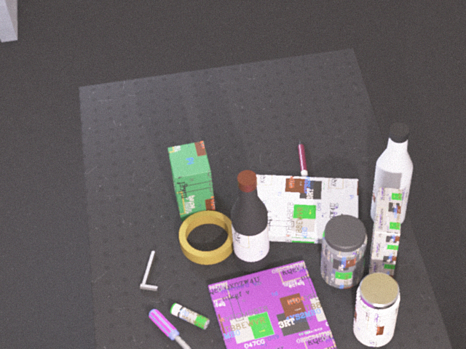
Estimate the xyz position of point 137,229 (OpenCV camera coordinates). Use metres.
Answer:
(-0.171, 0.098, 1.652)

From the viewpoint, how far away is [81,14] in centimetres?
294.3

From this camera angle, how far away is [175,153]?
1.59m

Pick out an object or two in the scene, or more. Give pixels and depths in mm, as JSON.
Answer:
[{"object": "box", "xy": [386, 231], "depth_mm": 1409}, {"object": "book", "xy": [305, 205], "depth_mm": 1648}]

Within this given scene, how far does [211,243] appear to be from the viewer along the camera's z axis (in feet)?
5.33

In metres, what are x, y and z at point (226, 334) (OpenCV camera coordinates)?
(-0.011, 0.258, 1.495)

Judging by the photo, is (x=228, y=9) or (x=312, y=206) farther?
(x=228, y=9)

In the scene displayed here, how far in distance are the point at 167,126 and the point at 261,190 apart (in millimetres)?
250

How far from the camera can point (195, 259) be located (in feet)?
5.23

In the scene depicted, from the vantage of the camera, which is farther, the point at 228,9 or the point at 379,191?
the point at 228,9

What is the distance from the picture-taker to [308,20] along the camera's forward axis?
2.87 metres

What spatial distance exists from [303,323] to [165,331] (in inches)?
8.88

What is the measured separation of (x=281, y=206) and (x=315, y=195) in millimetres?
66

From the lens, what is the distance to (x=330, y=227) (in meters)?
1.48

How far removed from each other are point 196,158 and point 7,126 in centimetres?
123.5

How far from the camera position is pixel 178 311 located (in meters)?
1.52

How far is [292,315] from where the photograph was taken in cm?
151.0

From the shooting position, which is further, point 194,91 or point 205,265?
point 194,91
